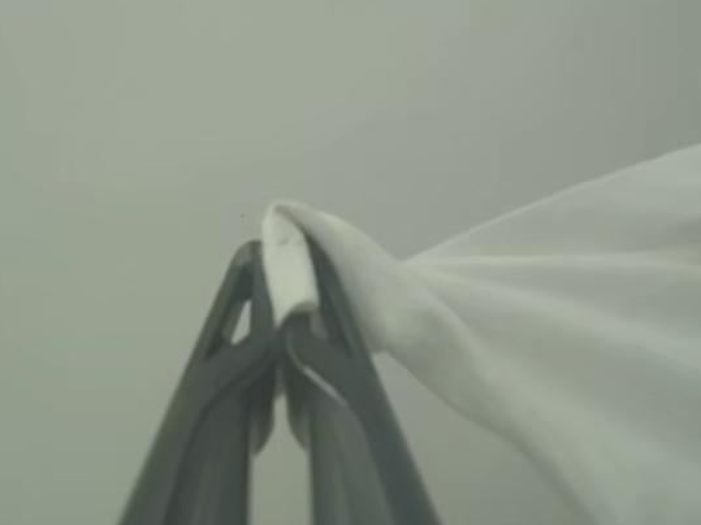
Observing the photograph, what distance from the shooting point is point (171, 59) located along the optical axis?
391 millimetres

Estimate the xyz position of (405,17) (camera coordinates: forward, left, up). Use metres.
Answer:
(0.411, -0.036, 0.161)

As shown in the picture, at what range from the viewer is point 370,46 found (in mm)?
411

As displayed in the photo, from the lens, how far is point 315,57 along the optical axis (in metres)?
0.407

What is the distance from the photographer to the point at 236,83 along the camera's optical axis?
401mm

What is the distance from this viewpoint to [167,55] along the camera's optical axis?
1.280 feet

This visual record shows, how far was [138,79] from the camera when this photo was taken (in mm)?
390

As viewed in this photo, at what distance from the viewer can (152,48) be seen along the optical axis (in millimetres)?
388

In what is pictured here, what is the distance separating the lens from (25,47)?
0.379 meters

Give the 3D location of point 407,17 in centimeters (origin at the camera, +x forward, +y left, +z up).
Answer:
(41.1, -3.7, 16.1)

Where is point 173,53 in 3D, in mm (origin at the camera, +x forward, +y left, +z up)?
(391, 113, 134)

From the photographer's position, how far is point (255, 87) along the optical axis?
40.3 centimetres
